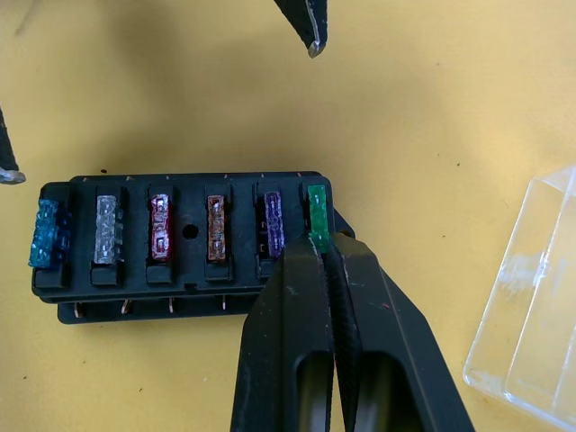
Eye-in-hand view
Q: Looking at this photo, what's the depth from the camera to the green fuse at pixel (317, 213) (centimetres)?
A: 10.8
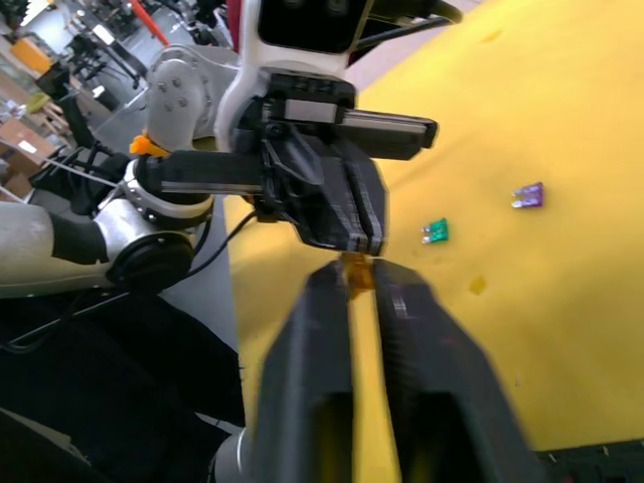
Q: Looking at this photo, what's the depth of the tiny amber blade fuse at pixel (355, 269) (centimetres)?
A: 9.1
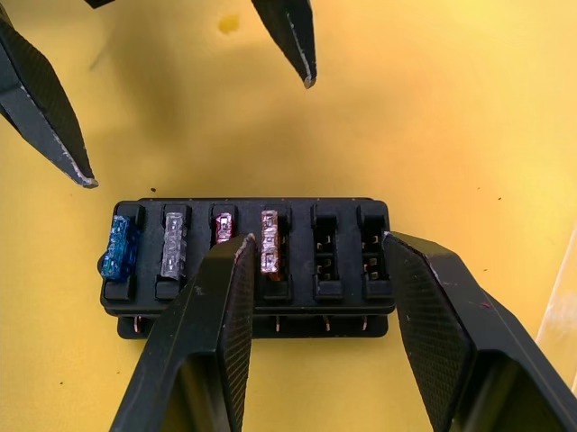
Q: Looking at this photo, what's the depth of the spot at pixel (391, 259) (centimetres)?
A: 9.6
